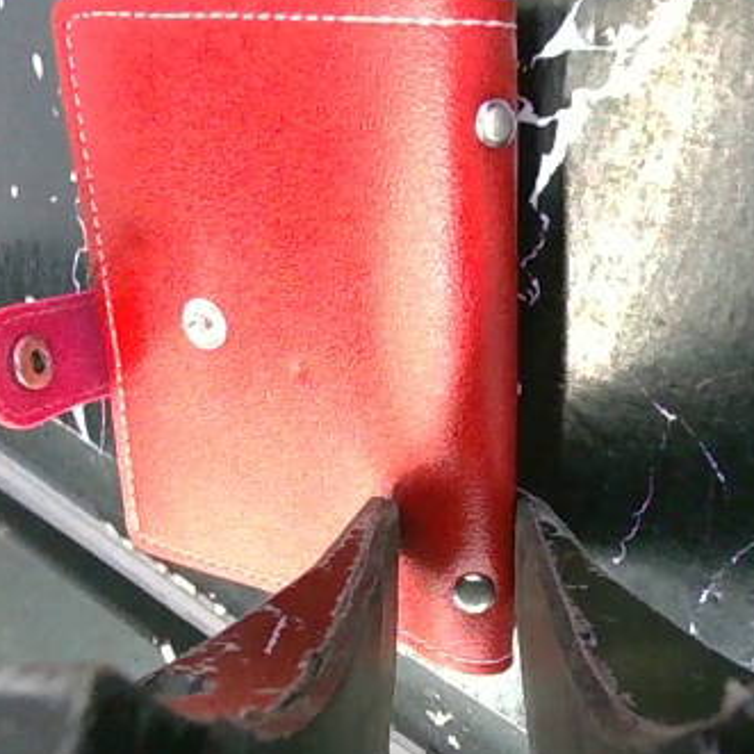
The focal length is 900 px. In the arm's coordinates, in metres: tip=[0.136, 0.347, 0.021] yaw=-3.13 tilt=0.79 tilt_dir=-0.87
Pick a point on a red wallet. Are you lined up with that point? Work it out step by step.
Red wallet: at (297, 317)
Spot straight below the gripper: (461, 529)
Gap right in the picture ≈ -0.024 m
Gap up in the picture ≈ 0.035 m
Picture right, in the arm's axes = (cos(yaw), sin(yaw)) = (cos(-3.13), sin(-3.13)) = (-1.000, -0.012)
Picture up, in the arm's axes = (-sin(yaw), cos(yaw)) = (0.012, -1.000)
Move = gap right × picture right + gap up × picture up = -0.024 × (-1.000, -0.012) + 0.035 × (0.012, -1.000) = (0.024, -0.035) m
Goal = tip + move = (0.136, 0.347) + (0.024, -0.035) = (0.160, 0.312) m
Distance to move = √(0.024² + (-0.035)²) = 0.042 m
Lined up (within 0.02 m)? 0.042 ≥ 0.02, so no
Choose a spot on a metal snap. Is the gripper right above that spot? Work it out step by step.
Metal snap: at (30, 358)
Spot straight below the gripper: (461, 529)
Gap right in the picture ≈ -0.070 m
Gap up in the picture ≈ 0.028 m
Picture right, in the arm's axes = (cos(yaw), sin(yaw)) = (cos(-3.13), sin(-3.13)) = (-1.000, -0.012)
Picture up, in the arm's axes = (-sin(yaw), cos(yaw)) = (0.012, -1.000)
Move = gap right × picture right + gap up × picture up = -0.070 × (-1.000, -0.012) + 0.028 × (0.012, -1.000) = (0.070, -0.027) m
Goal = tip + move = (0.136, 0.347) + (0.070, -0.027) = (0.206, 0.320) m
Distance to move = √(0.070² + (-0.027)²) = 0.075 m
Lined up (within 0.02 m)? 0.075 ≥ 0.02, so no
